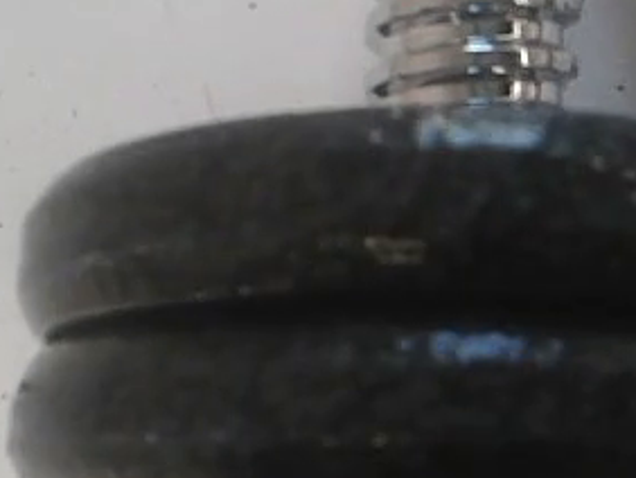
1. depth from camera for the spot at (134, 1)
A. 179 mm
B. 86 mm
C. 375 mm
A
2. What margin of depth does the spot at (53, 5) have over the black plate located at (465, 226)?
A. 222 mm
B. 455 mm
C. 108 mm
C
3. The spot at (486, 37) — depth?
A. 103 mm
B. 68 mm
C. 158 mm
A
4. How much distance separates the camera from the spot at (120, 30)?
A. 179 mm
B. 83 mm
A
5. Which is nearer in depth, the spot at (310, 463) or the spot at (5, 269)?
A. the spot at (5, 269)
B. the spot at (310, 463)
B
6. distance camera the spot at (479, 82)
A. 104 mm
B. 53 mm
A
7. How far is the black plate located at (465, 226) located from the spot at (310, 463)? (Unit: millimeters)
19 mm
